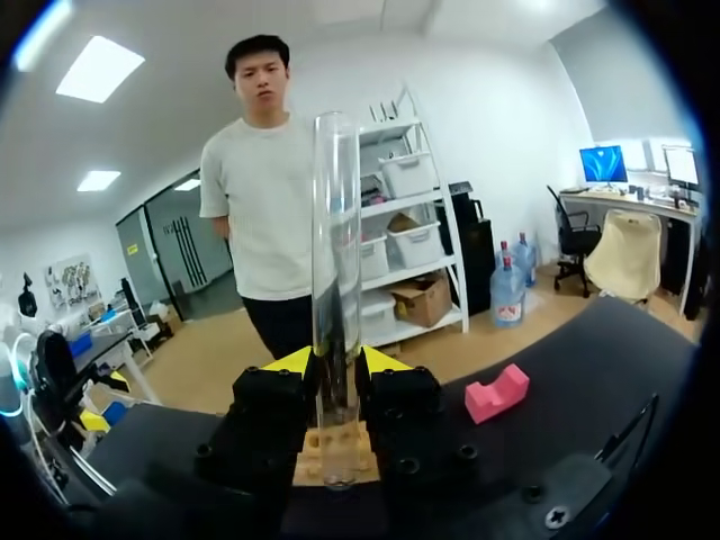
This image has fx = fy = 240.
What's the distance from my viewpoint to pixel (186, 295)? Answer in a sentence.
I'd say 3.31 m.
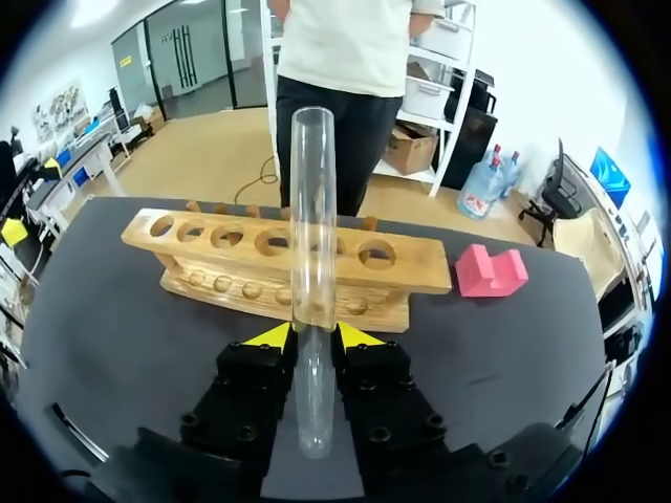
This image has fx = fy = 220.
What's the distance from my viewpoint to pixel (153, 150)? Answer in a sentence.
I'd say 2.01 m.
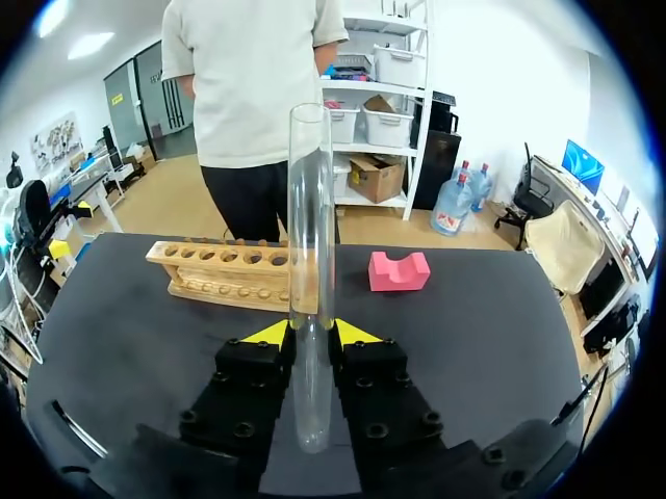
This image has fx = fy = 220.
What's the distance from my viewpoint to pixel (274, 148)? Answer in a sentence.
I'd say 0.47 m.
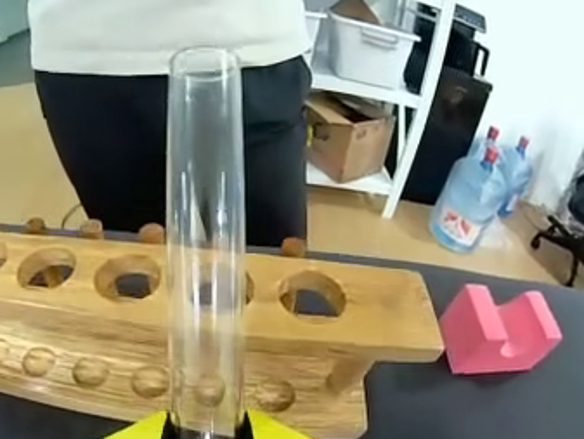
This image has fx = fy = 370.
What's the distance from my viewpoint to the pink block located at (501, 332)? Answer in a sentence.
I'd say 0.18 m.
